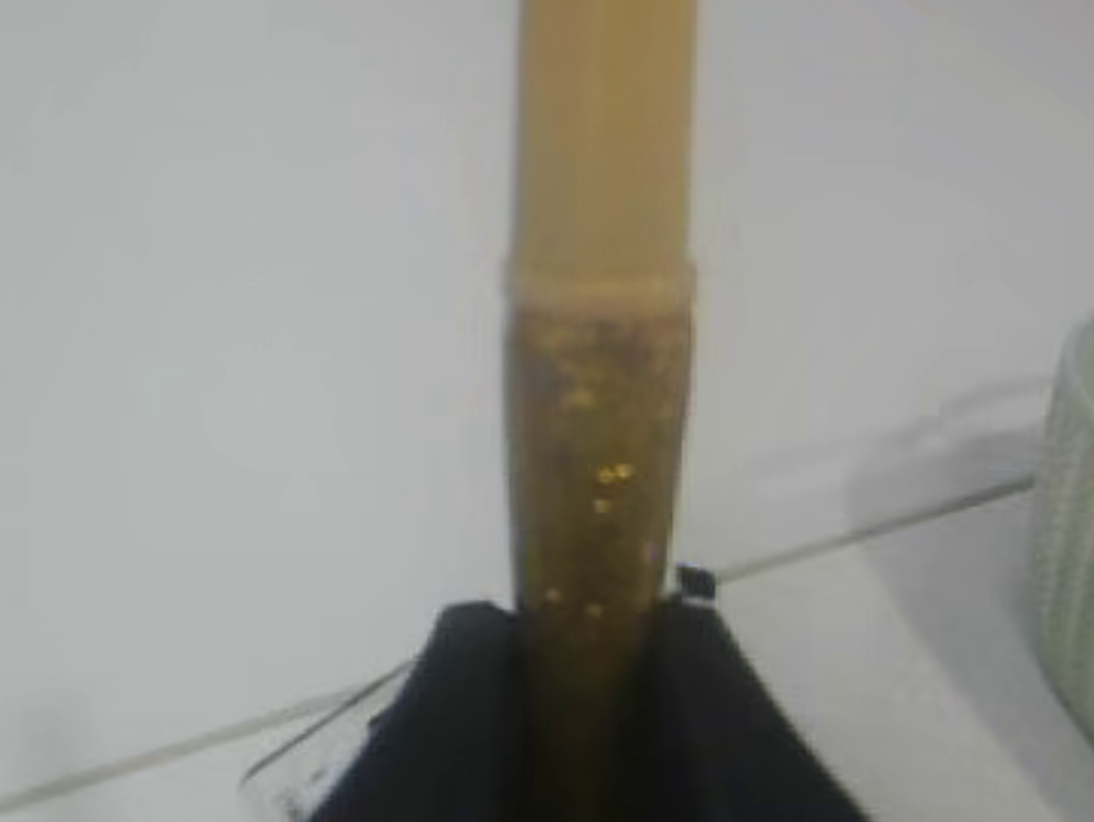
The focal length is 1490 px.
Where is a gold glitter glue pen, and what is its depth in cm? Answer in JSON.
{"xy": [601, 274], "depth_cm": 9.7}
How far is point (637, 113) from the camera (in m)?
0.10
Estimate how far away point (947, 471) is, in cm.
45.8
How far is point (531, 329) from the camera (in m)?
0.10
